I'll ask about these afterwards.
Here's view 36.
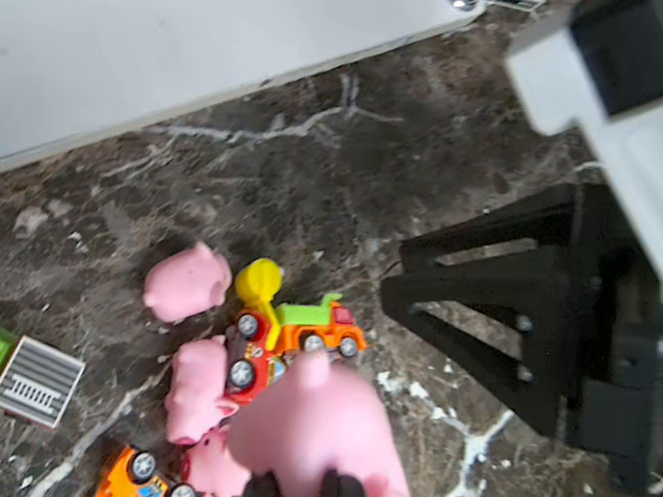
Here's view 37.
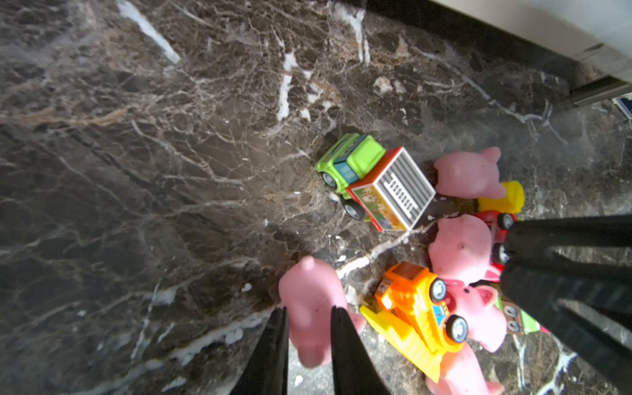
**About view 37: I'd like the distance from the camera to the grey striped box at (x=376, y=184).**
The grey striped box at (x=376, y=184) sits about 0.10 m away.

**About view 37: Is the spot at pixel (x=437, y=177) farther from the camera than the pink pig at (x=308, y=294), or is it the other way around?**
I'd go with the spot at pixel (x=437, y=177).

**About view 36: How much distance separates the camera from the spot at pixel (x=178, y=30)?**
Estimated at 0.29 m.

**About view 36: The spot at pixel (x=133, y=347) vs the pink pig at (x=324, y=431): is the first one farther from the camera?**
yes

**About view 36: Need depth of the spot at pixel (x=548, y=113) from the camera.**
I'd estimate 0.19 m.

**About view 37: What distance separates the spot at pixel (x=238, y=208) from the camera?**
Close to 0.11 m.

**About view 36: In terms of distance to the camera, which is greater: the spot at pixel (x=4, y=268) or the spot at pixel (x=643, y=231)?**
The spot at pixel (x=4, y=268) is further.

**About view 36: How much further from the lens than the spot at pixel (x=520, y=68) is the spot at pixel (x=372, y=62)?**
Roughly 0.24 m farther from the camera.

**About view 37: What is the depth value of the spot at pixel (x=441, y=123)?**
It's 0.17 m away.

